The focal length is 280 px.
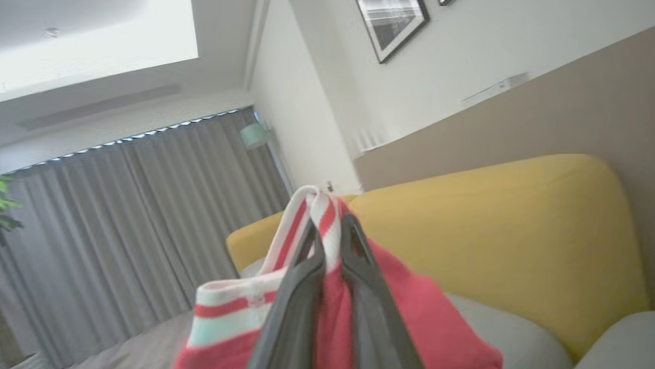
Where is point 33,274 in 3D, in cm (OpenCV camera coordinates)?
(-295.4, 89.3, 261.8)

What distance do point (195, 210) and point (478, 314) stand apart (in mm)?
3229

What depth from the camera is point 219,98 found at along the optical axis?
353.1cm

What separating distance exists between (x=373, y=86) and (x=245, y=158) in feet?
7.221

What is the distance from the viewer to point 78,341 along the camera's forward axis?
2635 millimetres

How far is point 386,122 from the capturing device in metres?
1.889

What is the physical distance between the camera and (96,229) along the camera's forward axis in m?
2.883

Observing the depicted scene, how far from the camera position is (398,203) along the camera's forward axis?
1124 mm

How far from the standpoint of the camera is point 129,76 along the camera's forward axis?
2641 mm

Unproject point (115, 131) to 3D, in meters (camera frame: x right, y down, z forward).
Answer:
(-2.333, -0.580, 3.043)

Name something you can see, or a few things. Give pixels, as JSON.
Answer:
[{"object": "garment", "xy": [422, 335]}]

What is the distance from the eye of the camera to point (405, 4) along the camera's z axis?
4.680 feet

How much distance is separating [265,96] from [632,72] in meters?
2.945

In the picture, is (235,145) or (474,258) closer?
(474,258)

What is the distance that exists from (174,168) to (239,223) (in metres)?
0.982

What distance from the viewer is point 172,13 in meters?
2.165

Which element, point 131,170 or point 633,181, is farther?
point 131,170

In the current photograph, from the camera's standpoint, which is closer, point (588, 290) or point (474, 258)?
point (588, 290)
